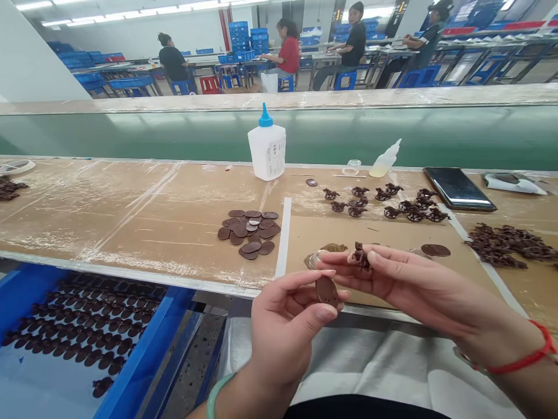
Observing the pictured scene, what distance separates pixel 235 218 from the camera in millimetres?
372

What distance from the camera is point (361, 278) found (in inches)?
8.51

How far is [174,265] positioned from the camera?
30.0 centimetres

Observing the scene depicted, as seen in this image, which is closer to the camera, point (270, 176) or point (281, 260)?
point (281, 260)

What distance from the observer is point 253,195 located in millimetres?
429

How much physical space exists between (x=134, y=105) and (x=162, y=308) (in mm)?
1504

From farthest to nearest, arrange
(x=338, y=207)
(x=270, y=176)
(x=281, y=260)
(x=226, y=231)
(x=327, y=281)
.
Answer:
(x=270, y=176)
(x=338, y=207)
(x=226, y=231)
(x=281, y=260)
(x=327, y=281)

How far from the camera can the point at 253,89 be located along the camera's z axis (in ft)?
9.172

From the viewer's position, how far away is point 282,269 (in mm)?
295

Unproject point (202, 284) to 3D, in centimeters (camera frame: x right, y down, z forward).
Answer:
(-12.1, 15.6, 28.0)

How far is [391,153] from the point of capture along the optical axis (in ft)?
1.373

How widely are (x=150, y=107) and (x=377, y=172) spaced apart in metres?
1.358

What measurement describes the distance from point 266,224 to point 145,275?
0.779 ft

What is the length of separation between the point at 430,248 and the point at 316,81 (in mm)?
4285

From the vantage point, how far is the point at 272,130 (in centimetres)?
35.6

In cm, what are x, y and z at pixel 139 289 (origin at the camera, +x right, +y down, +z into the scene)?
(-37.7, 28.5, 46.1)

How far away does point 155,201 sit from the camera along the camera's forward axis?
0.415 meters

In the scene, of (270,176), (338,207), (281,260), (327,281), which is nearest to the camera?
(327,281)

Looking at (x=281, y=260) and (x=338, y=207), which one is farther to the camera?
(x=338, y=207)

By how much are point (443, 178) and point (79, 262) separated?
0.792 meters

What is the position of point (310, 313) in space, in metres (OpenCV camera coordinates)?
(0.025, 0.114, 0.156)

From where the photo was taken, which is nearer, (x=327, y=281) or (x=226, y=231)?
(x=327, y=281)

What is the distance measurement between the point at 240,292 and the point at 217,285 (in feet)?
0.127
